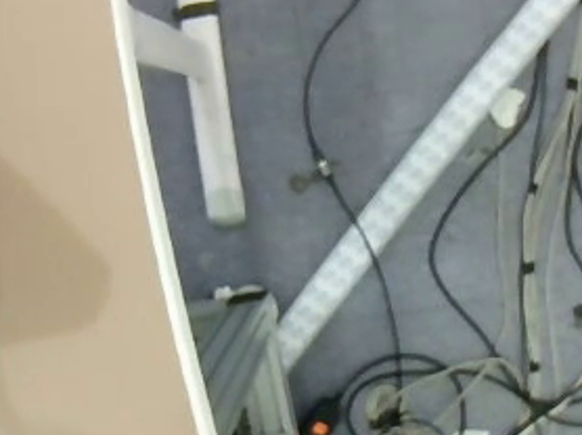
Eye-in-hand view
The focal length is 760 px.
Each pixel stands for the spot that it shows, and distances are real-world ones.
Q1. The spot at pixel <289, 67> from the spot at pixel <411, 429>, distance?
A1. 64.5cm.

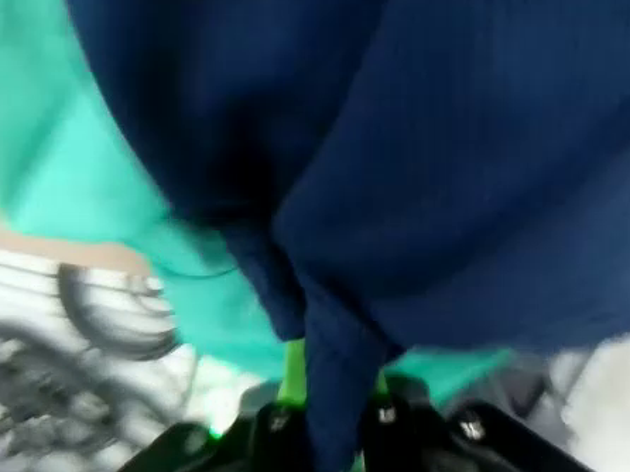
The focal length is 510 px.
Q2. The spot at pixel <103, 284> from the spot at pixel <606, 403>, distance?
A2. 150.7cm.

